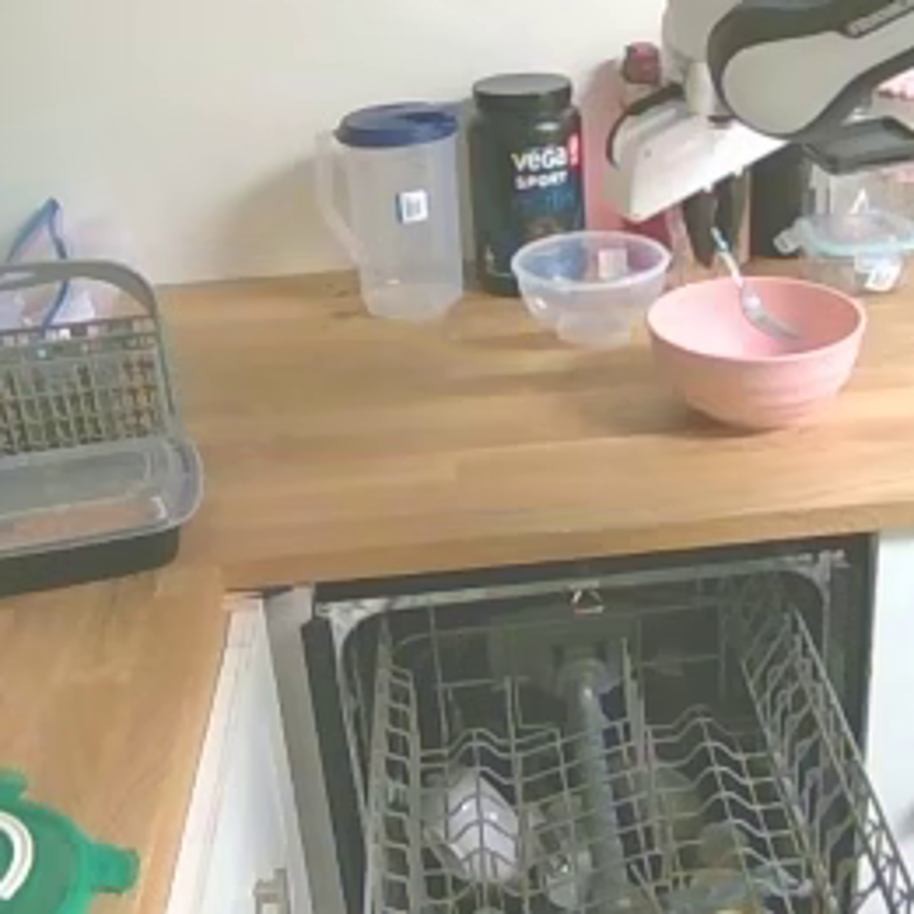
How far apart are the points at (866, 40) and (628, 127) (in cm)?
22.4
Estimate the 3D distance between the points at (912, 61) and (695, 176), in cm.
26.2
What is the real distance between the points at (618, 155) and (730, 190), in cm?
13.4
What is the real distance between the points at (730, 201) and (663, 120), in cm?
12.7
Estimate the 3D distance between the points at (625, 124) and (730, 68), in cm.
14.9
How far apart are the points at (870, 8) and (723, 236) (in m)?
0.35
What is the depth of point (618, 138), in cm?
99.4
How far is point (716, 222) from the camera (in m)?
1.11
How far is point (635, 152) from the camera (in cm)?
99.7
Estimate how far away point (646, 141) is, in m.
0.99
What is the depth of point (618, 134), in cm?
99.2
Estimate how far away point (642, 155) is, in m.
1.00
